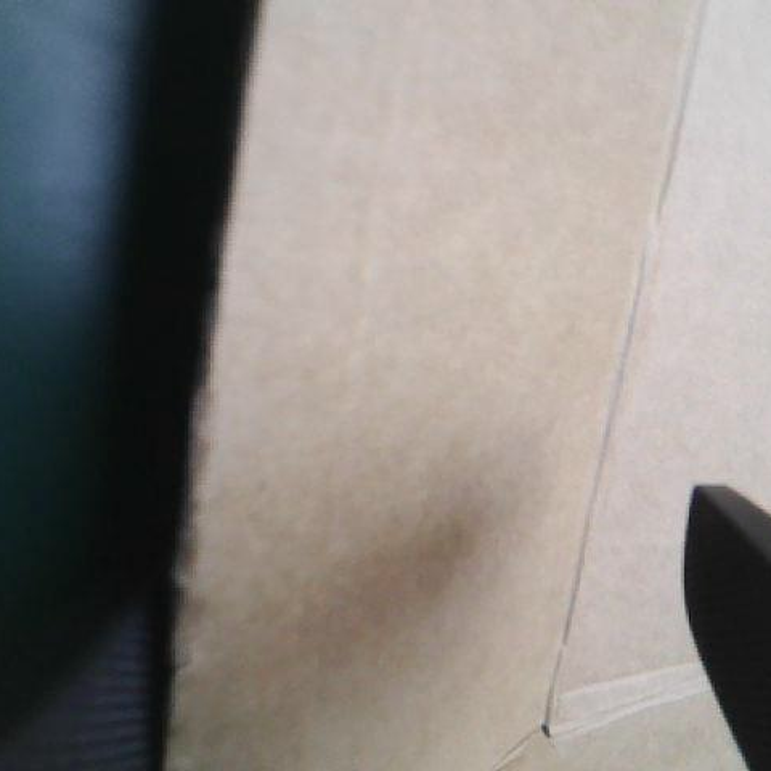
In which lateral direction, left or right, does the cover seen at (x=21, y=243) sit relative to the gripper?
The answer is left.
